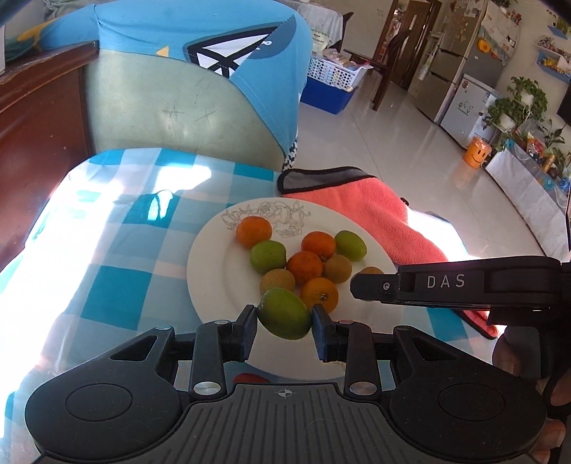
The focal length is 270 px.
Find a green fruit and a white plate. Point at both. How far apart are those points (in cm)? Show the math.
Green fruit: at (266, 255), depth ≈ 22.7 cm
White plate: at (223, 281), depth ≈ 22.2 cm
Gap in the image plane ≈ 4.3 cm
Depth gap = 22.7 − 22.2 = 0.5 cm
Straight-line distance = √(gap in the image plane² + depth gap²) = √(4.3² + 0.5²) = 4.3 cm
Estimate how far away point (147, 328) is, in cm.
18.3
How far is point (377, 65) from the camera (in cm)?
167.3
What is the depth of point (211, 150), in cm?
35.4
